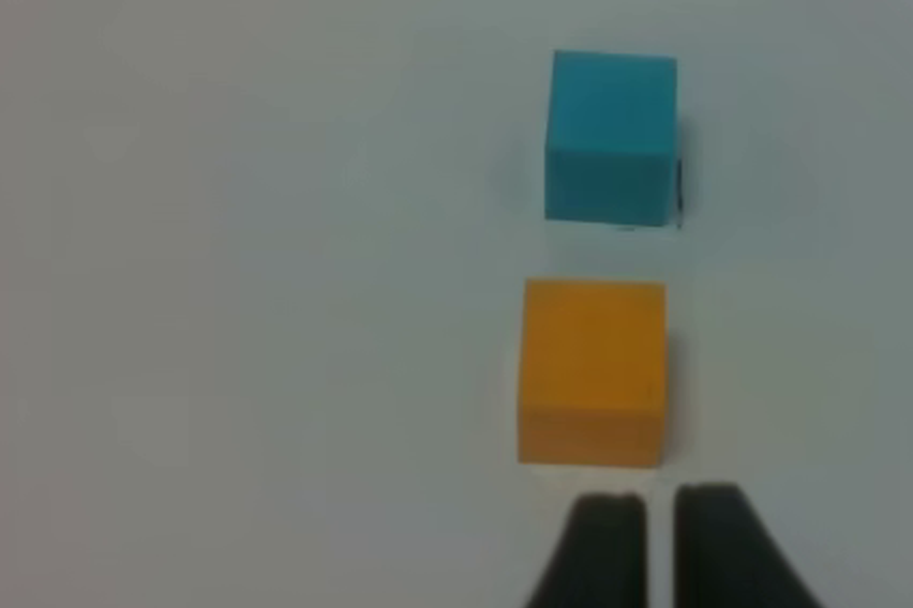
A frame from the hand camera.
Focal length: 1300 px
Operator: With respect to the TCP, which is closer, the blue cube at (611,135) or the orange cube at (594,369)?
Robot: The orange cube
